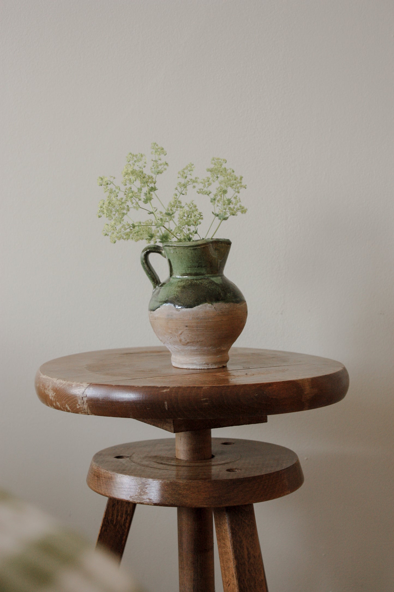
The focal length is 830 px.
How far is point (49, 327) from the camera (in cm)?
119.7
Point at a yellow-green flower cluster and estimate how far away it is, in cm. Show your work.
Location: (175, 208)
Endpoints: (98, 207), (245, 187)
Span in the image = sqrt((245 - 98)^2 + (207 - 187)^2) = 148 px
Real span ≈ 16.6 cm
Depth = focal length * real span / span in the image = 830 * 16.6 / 148 = 93.1 cm
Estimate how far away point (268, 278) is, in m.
1.168
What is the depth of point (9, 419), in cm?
119.7
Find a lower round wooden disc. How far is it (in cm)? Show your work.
Location: (195, 477)
Endpoints: (89, 473), (301, 473)
Span in the image = 301 - 89 = 212 px
Real span ≈ 21.6 cm
Depth = focal length * real span / span in the image = 830 * 21.6 / 212 = 84.6 cm
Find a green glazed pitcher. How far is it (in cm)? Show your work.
Location: (195, 302)
Endpoints: (185, 242), (206, 367)
Span in the image = sqrt((206 - 185)^2 + (367 - 242)^2) = 127 px
Real span ≈ 13.7 cm
Depth = focal length * real span / span in the image = 830 * 13.7 / 127 = 89.5 cm
